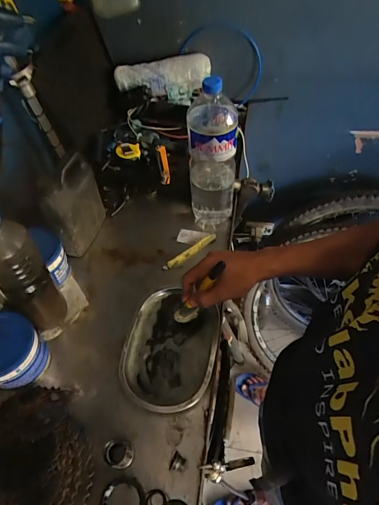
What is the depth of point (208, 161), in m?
0.62
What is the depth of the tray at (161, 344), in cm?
59.7
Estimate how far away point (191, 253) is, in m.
0.72
